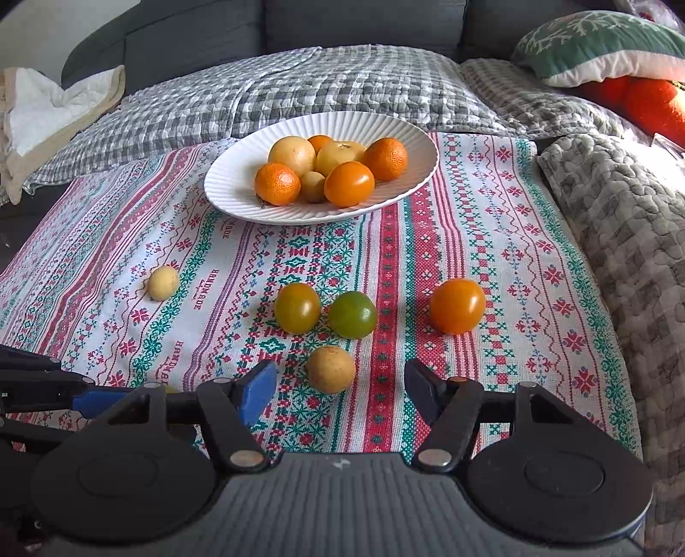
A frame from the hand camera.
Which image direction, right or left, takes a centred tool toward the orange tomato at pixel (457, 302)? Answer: Right
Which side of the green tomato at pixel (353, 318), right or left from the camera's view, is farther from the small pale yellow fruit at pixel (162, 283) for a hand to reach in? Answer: Right
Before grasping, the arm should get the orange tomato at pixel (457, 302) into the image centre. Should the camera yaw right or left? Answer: Right
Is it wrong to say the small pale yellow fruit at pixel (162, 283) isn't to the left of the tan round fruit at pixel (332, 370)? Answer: Yes
